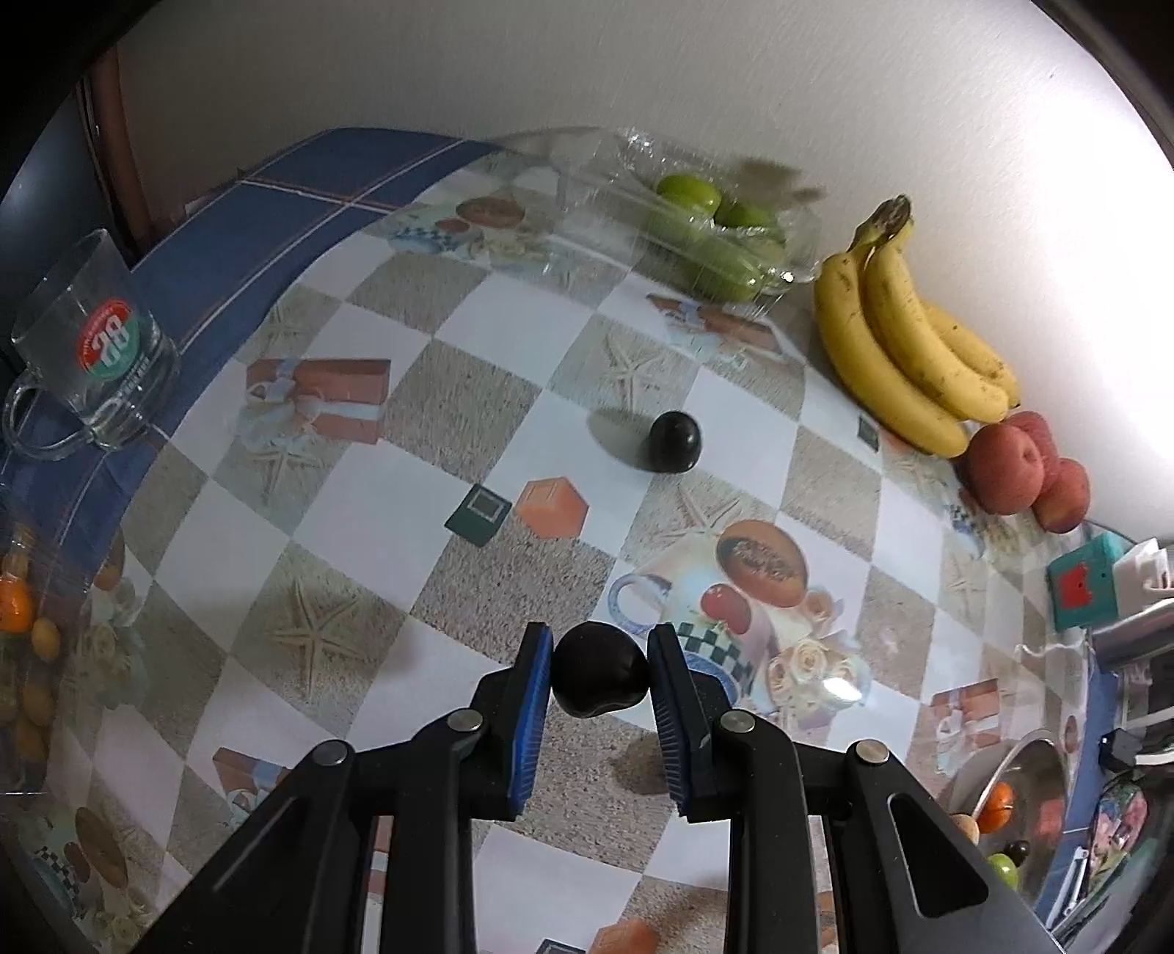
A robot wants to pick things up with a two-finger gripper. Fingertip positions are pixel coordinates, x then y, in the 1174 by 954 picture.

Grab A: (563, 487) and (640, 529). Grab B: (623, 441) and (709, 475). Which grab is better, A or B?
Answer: B

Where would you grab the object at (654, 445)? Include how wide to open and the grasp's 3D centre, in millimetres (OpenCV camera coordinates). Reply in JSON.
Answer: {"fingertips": [[627, 422], [710, 479]], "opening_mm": 48, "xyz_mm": [35, -31, 210]}

